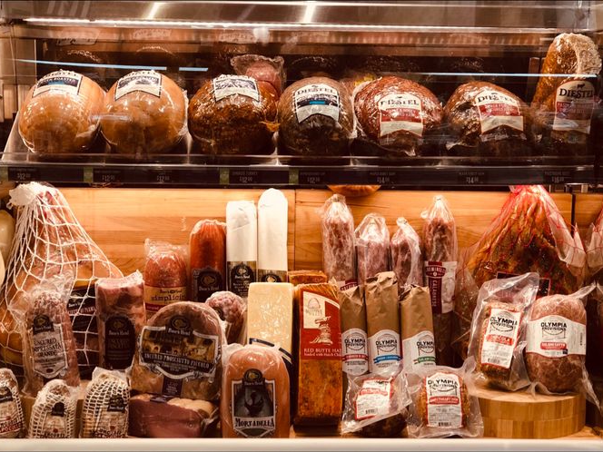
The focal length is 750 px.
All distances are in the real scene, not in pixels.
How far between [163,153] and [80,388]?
71cm

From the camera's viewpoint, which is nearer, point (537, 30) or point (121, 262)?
point (537, 30)

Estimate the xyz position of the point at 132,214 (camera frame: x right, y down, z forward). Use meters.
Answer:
(-0.62, -0.04, 2.74)

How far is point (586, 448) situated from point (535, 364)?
0.40 metres

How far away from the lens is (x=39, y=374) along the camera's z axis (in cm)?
215

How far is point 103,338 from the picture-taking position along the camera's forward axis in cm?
226

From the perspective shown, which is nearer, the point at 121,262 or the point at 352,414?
the point at 352,414

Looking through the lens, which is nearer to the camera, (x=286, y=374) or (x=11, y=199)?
(x=286, y=374)

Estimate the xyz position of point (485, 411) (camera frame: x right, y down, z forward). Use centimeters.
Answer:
(54, 54, 218)

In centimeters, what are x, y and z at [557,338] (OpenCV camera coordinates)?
(75, 33, 220)

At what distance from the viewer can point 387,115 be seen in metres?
2.07

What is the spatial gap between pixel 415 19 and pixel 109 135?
93 centimetres

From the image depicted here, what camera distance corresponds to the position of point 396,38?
7.53 feet

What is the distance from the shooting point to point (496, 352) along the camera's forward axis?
2.24 meters

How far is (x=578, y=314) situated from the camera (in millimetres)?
2220

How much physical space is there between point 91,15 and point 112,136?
35cm

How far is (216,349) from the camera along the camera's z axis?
213 cm

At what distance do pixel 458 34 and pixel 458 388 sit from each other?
1.07m

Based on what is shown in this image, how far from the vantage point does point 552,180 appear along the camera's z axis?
81.5 inches

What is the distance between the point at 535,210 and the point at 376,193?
57 centimetres

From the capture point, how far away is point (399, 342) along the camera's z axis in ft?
7.62
